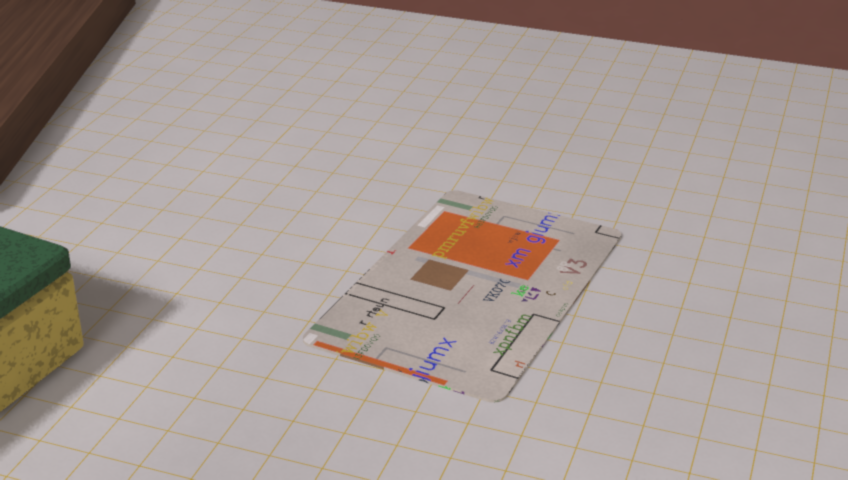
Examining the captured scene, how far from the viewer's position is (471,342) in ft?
1.040

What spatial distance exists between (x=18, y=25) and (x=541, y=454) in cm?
29.7

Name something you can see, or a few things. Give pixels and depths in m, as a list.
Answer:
- card (466, 294): 0.335 m

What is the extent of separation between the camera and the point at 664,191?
38.4 cm

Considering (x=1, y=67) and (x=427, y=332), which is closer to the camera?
(x=427, y=332)

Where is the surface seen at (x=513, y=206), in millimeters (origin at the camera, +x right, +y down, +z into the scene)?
(26, -10, 374)

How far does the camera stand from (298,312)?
0.329m

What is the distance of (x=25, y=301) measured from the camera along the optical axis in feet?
0.956

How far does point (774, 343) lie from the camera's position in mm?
319

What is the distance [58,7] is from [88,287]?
0.651 feet

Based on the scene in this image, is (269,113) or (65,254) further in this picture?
(269,113)

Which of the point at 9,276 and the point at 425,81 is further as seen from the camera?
the point at 425,81

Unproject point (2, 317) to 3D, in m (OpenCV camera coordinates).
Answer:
(-0.092, 0.017, 0.285)

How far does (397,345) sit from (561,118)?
138mm

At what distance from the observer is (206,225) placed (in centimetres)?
36.6

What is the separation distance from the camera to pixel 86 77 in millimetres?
452

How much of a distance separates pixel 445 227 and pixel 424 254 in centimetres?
1.6

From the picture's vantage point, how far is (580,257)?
351mm
